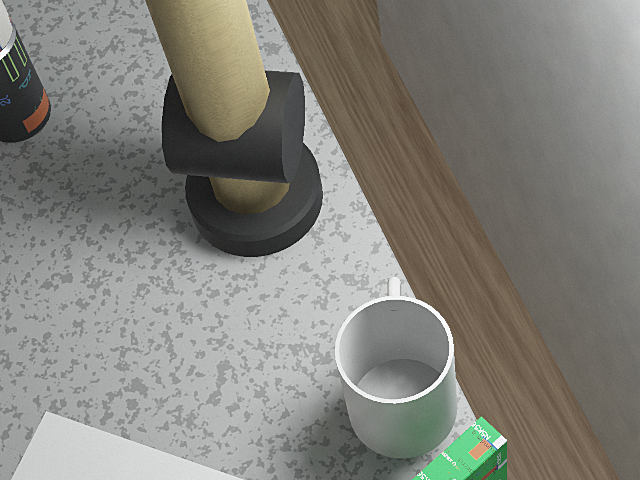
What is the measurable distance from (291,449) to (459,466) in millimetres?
166

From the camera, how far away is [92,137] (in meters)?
1.320

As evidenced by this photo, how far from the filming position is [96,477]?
1.151 meters

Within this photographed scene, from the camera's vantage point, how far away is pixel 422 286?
208.4 centimetres

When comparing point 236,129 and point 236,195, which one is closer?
point 236,129

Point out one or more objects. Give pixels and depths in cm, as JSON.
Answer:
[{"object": "mug", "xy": [398, 366], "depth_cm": 116.6}]

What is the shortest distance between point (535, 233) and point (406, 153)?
0.417 meters

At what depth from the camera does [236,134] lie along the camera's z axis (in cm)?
111.2

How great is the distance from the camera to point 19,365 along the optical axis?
1.210 m

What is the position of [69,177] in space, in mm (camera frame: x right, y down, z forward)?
(-229, -57, 1301)

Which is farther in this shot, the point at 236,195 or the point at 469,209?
the point at 469,209

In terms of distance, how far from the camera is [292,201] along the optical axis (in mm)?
1220

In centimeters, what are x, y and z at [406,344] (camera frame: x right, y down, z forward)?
(6.9, 8.4, 114.5)

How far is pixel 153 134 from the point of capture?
1.314 m

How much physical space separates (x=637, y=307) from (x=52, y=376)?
65.7cm

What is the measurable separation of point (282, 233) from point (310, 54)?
45.12 inches

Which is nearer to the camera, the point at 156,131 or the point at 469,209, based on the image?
the point at 156,131

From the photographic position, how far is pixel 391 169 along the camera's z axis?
7.187ft
